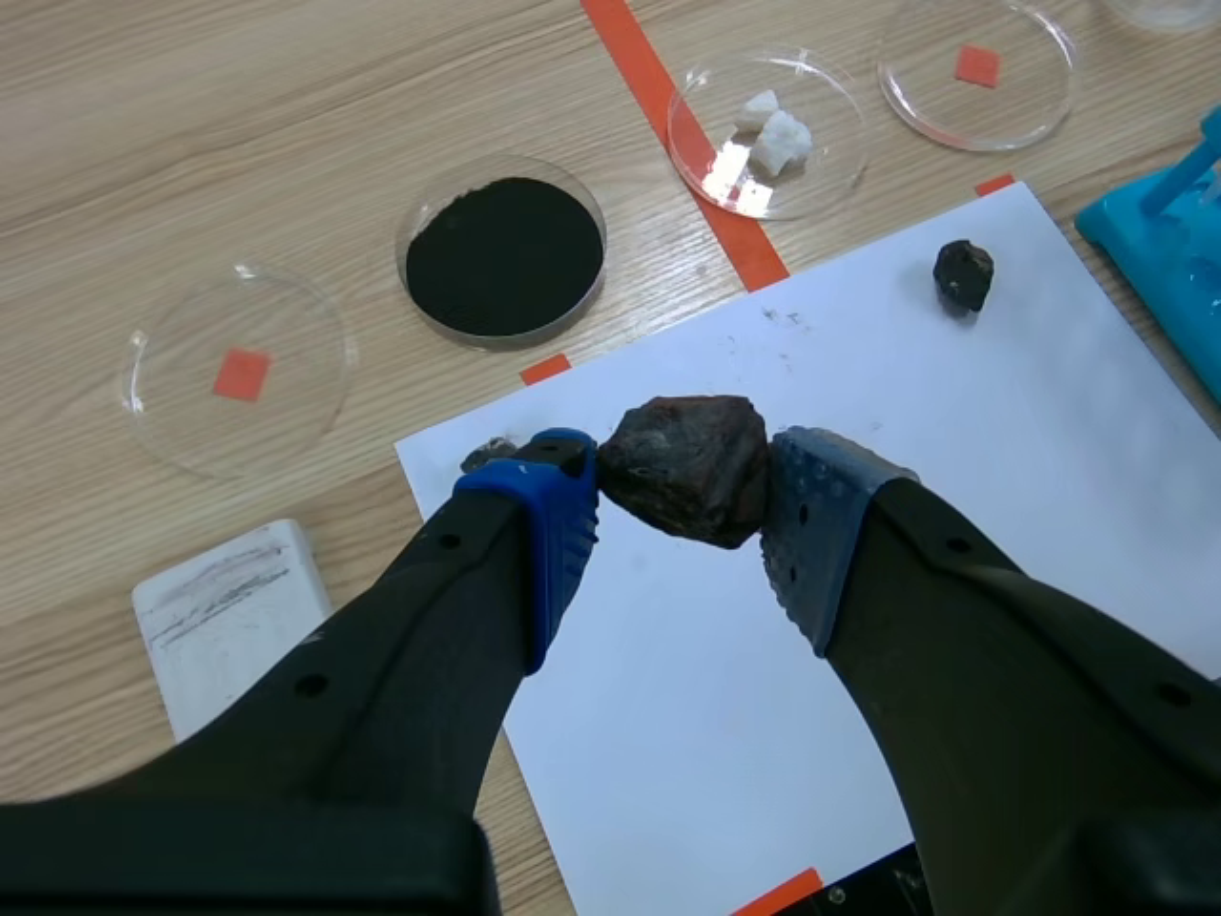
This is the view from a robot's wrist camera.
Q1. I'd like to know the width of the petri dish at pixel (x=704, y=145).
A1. about 9.1 centimeters

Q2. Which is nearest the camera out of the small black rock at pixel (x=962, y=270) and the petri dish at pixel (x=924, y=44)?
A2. the small black rock

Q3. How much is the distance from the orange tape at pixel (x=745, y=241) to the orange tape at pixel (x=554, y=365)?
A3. about 10.0 centimeters

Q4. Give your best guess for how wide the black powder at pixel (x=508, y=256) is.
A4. about 8.1 centimeters

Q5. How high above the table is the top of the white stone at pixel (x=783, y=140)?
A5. about 1.5 centimeters

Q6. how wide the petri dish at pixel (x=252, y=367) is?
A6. about 9.3 centimeters

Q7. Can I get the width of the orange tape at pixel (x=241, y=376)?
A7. about 2.1 centimeters

